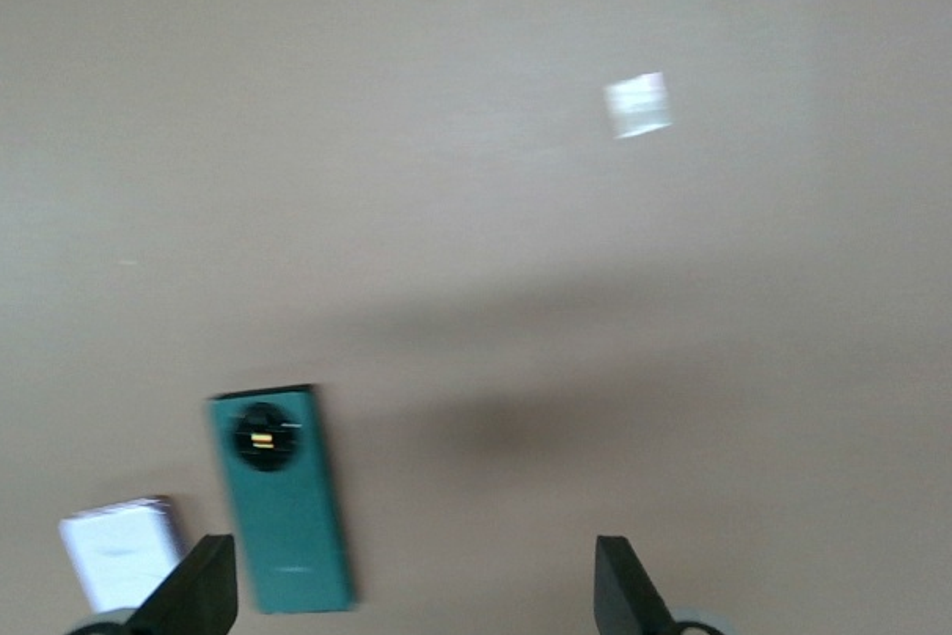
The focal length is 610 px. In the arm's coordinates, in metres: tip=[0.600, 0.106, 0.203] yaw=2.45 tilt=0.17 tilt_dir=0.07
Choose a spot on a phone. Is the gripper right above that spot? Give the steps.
Phone: pixel (269, 431)
Spot straight below the gripper: (481, 350)
Error right in the image: about -0.133 m
Error up in the image: about -0.051 m
Image right, in the arm's axes = (cos(yaw), sin(yaw)) = (cos(2.45), sin(2.45)) = (-0.770, 0.638)
Image up, in the arm's axes = (-sin(yaw), cos(yaw)) = (-0.638, -0.770)
Move = error right * image right + error up * image up = -0.133 * (-0.770, 0.638) + (-0.051) * (-0.638, -0.770) = (0.135, -0.046) m
Goal = tip + move = (0.600, 0.106) + (0.135, -0.046) = (0.735, 0.060) m
Distance to move = sqrt(0.135^2 + (-0.046)^2) = 0.143 m
Lined up (within 0.02 m)? 0.143 >= 0.02, so no
